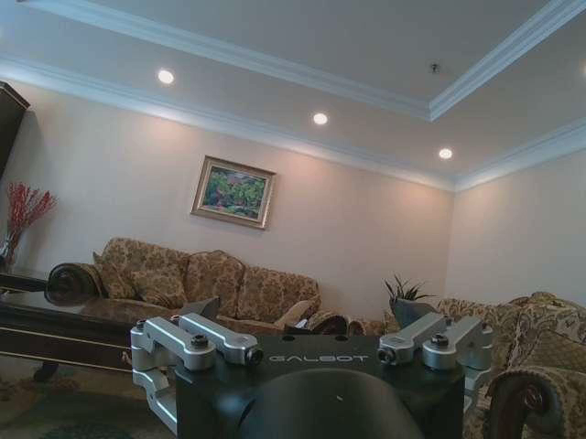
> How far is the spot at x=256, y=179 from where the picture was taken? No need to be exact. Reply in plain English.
The spot at x=256, y=179 is at a depth of 370 cm.
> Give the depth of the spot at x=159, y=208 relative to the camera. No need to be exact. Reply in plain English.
The camera's distance to the spot at x=159, y=208 comes out to 348 cm.
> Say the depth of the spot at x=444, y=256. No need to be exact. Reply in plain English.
In camera coordinates, the spot at x=444, y=256 has a depth of 399 cm.
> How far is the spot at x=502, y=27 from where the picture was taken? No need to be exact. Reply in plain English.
The spot at x=502, y=27 lies at roughly 215 cm from the camera.
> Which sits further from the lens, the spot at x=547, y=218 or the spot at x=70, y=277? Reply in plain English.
Out of the spot at x=70, y=277 and the spot at x=547, y=218, the one further from the camera is the spot at x=547, y=218.
